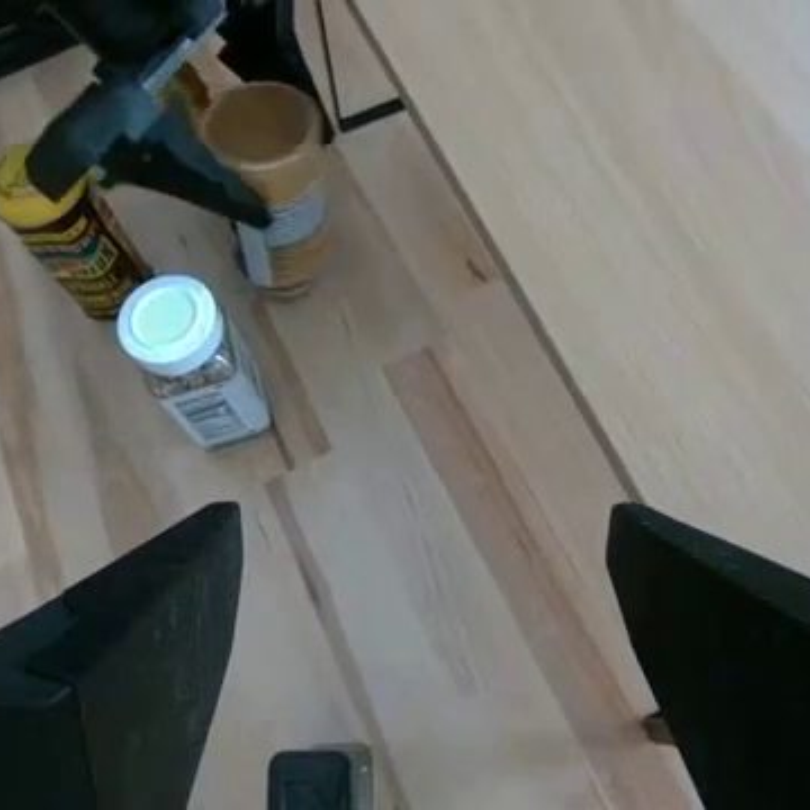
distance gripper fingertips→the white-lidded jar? approximately 8.9 in
